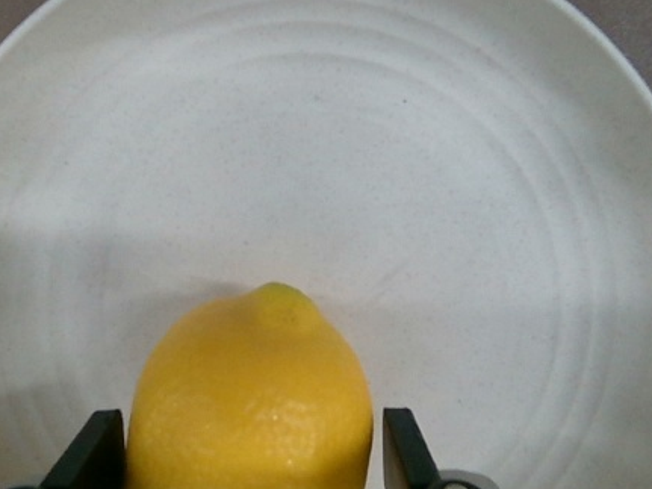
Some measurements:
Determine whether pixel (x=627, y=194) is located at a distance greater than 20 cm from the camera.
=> No
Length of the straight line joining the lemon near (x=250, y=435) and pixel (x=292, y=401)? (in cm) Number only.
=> 1.1
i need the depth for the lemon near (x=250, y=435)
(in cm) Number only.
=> 12.3
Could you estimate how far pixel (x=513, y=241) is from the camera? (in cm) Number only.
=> 17.5
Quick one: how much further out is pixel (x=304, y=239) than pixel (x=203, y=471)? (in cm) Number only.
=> 5.5
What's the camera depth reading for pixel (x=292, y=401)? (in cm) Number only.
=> 12.8
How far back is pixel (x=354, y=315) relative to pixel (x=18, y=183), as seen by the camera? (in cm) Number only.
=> 2.5
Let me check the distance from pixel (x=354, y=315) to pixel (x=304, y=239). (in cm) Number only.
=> 2.8
